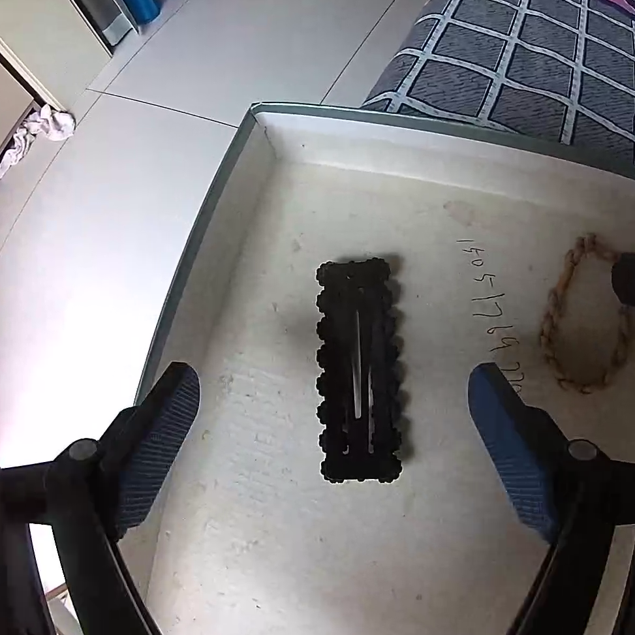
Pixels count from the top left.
> Depth estimate for the shallow white tray, please. Measure in cm.
About 17.3 centimetres
> For a two-finger grasp, how wide is the black scalloped hair clip, in cm?
About 2.9 centimetres
